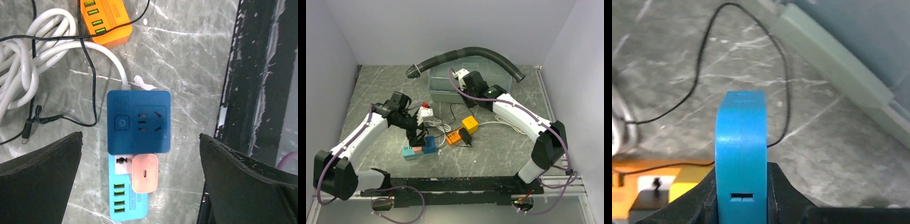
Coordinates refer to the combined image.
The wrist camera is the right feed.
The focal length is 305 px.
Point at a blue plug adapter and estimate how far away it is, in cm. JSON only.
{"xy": [741, 151], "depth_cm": 9.7}
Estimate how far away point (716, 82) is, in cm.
30.9
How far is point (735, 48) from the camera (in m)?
0.31
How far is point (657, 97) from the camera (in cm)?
30.3
